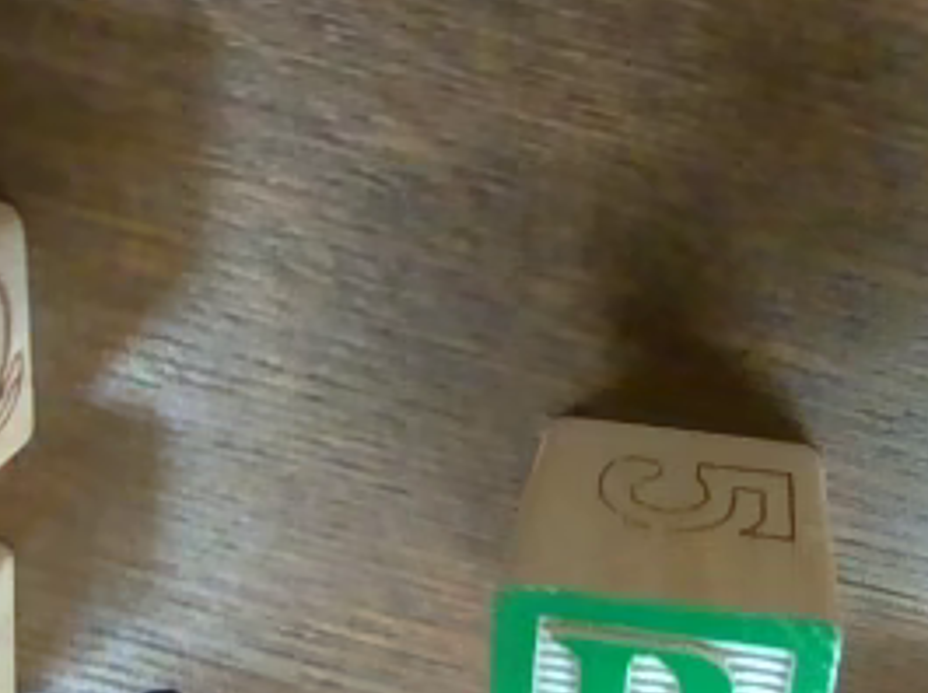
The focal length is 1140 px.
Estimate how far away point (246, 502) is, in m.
0.133
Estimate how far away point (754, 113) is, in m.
0.109
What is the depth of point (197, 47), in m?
0.112
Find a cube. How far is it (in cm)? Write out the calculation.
Position in the image: (667, 642)
Endpoints: (497, 623), (834, 663)
Size in the image = √((834 - 497)² + (663 - 623)²) = 339 px
Physical size ≈ 2.9 cm
Distance from the camera = focal length × physical size / size in the image = 1140 × 2.9 / 339 = 9.8 cm
